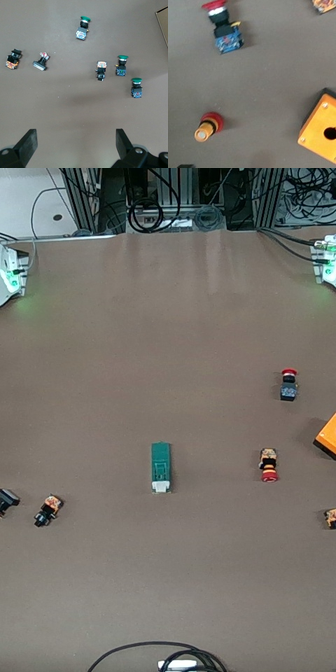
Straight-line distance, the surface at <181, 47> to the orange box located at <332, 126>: 26.9 centimetres.
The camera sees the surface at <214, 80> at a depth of 54.9 centimetres.
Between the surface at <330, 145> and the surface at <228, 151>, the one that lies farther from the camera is the surface at <228, 151>.
